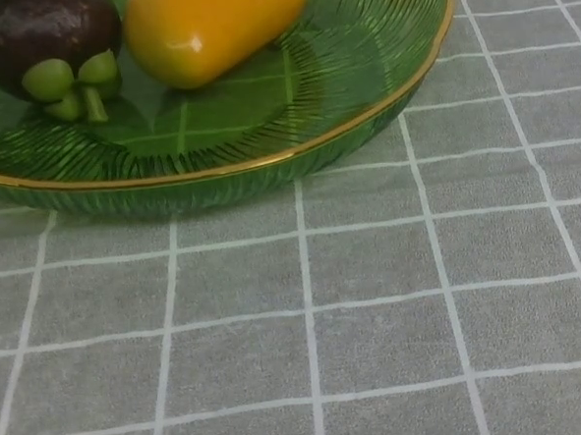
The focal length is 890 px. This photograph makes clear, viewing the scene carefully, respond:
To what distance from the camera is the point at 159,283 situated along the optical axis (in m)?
0.326

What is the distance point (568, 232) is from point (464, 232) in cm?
3.8

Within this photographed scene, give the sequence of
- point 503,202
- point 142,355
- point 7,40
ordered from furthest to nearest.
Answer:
point 7,40
point 503,202
point 142,355

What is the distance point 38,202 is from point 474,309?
162mm

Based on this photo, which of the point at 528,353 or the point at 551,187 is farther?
the point at 551,187

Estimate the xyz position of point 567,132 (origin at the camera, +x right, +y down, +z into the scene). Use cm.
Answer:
(11.6, -3.6, 36.6)

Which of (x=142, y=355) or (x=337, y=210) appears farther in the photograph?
(x=337, y=210)

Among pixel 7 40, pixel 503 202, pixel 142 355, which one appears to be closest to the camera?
pixel 142 355

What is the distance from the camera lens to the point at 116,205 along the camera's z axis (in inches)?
12.85

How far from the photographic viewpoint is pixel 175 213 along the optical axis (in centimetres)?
35.5

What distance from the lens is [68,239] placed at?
0.352 meters

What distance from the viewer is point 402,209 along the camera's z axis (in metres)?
0.340

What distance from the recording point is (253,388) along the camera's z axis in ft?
0.930

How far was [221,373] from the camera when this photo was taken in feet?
0.950

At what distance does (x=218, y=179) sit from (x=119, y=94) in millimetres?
136

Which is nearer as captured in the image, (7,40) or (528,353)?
(528,353)

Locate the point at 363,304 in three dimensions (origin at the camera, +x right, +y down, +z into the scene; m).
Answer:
(0.025, 0.030, 0.305)

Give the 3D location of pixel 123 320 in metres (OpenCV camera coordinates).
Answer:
(-0.057, 0.036, 0.314)

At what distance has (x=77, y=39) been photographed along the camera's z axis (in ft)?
1.261

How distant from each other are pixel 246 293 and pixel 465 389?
0.285 feet

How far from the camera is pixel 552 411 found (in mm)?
261

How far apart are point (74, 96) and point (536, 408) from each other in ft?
0.786

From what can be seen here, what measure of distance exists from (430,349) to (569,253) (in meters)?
0.067
